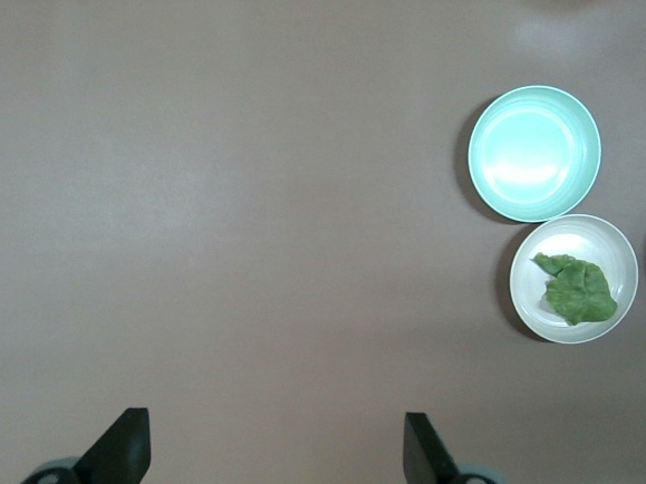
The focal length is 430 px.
Q1. Can you estimate how wide the lettuce seen at 578,289 actually is?
Options: 3.6 inches | 0.8 inches | 1.7 inches
A1. 3.6 inches

Q2. Along the viewing direction, how far away is the lettuce seen at 578,289?
Options: 25.9 inches | 12.3 inches
A2. 25.9 inches

